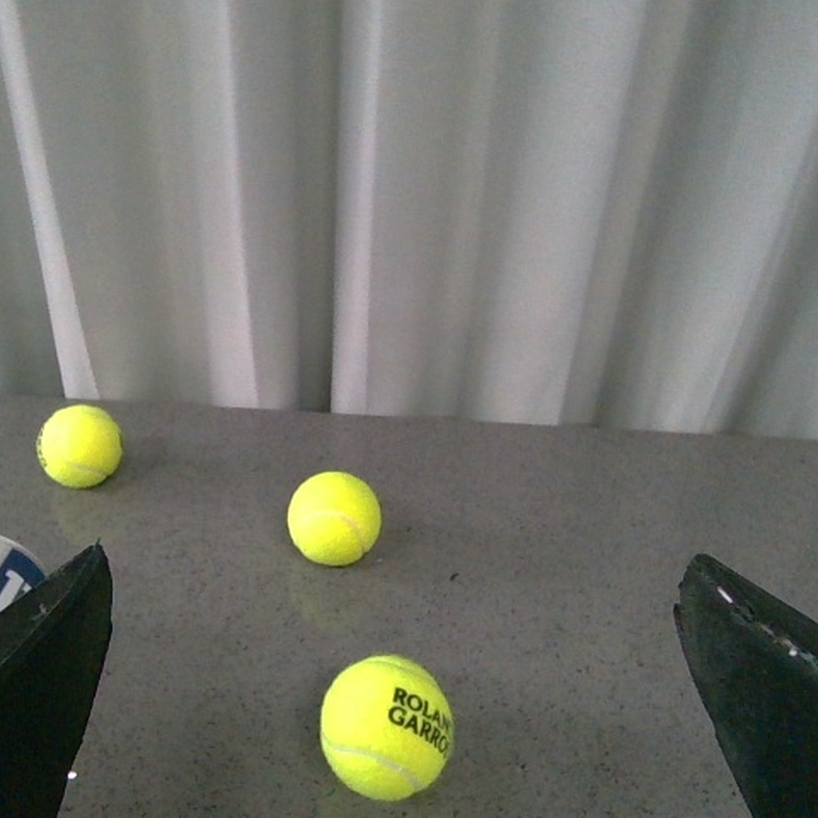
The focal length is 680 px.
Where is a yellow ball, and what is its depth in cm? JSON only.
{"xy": [385, 716], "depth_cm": 32.6}
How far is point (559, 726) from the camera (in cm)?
39.0
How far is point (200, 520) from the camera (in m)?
0.544
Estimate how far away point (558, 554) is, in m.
0.517
